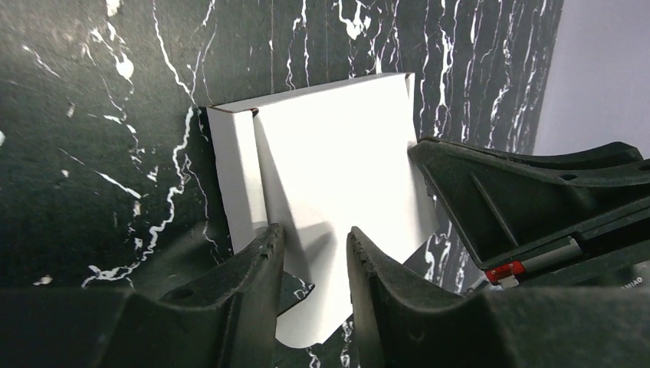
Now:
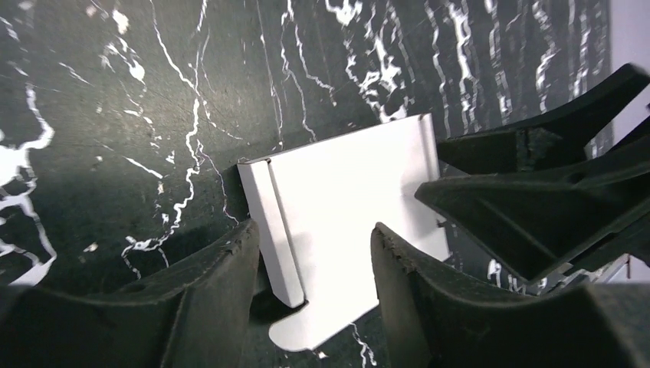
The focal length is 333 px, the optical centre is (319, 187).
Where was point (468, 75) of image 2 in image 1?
[443, 102]
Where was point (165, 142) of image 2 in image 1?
[148, 156]
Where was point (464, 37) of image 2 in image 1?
[448, 65]
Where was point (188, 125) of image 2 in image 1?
[178, 137]
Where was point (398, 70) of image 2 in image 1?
hidden
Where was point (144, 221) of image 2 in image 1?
[113, 247]
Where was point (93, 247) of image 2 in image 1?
[47, 279]
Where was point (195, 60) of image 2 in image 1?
[195, 61]
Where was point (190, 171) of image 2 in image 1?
[173, 190]
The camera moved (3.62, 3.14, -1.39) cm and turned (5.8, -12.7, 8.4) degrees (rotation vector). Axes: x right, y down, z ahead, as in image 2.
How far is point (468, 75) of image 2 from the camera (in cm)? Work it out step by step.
Match in image 1: (443, 102)
Lens distortion: small
Without the rotation = (443, 102) rotated by (-5.8, 12.7, -8.4) degrees = (518, 106)
Parallax in x = 518 − 468 = 50 px
Pixels from centre = 518 − 319 = 199 px
Depth = (focal length × move right − pixels from centre × move ahead) / parallax = (333 × 3.62 − 199 × (-1.39)) / 50 = (1205.46 − (-276.61)) / 50 = 1482.07 / 50 = 29.6 cm
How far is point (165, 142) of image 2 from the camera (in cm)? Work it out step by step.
Match in image 1: (148, 156)
Lens distortion: small
Without the rotation = (148, 156) rotated by (-5.8, 12.7, -8.4) degrees = (233, 209)
Parallax in x = 233 − 165 = 68 px
Pixels from centre = 233 − 319 = -86 px
Depth = (focal length × move right − pixels from centre × move ahead) / parallax = (333 × 3.62 − (-86) × (-1.39)) / 68 = (1205.46 − 119.54) / 68 = 1085.92 / 68 = 16.0 cm
